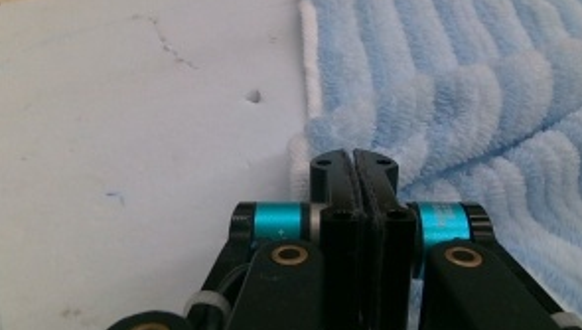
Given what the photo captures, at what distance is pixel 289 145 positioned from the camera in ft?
0.474

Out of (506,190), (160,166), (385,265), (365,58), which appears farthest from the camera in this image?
(365,58)

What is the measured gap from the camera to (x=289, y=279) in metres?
0.065

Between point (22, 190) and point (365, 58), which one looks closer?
point (22, 190)

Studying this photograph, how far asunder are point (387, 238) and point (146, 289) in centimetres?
7.2

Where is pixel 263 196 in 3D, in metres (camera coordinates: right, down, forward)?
(-0.008, 0.010, 0.133)

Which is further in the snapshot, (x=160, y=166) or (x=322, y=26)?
(x=322, y=26)

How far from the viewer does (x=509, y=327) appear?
55mm

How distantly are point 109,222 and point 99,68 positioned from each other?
69mm

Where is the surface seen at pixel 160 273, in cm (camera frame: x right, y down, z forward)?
(-3.6, 3.0, 11.9)

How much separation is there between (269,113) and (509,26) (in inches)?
4.61

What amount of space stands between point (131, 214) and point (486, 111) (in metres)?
0.114

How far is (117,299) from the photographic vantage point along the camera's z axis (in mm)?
115

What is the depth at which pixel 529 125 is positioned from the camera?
0.457 ft

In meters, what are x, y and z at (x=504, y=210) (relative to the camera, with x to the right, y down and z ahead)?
(0.060, 0.013, 0.118)

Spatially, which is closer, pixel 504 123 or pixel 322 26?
pixel 504 123

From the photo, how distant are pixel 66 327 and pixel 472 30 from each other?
0.184 m

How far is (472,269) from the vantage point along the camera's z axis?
0.067 meters

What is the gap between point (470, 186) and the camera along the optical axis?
12.1 centimetres

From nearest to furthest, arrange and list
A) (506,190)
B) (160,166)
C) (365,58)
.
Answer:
(506,190), (160,166), (365,58)

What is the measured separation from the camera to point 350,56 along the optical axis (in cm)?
17.2

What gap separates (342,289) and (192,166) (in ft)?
0.252

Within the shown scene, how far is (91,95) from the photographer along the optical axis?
0.158 meters
